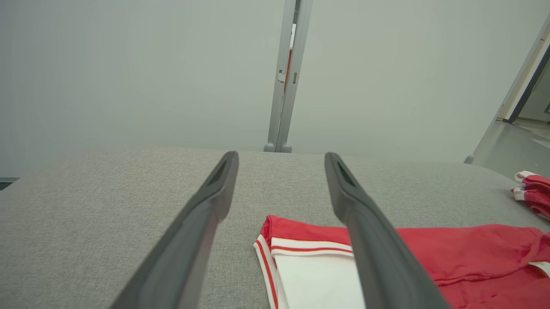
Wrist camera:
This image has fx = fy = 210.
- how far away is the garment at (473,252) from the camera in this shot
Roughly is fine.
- 24 cm
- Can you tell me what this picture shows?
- Two dark gripper fingers reach over a speckled grey surface with red and white fabric on it, in front of pale panels with metal frames.
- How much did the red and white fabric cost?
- The photo can't tell me that.
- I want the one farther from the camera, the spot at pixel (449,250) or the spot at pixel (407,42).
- the spot at pixel (407,42)
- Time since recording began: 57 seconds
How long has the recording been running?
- 57 seconds
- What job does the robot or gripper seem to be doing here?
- It seems to be handling or folding red and white clothing on a table.
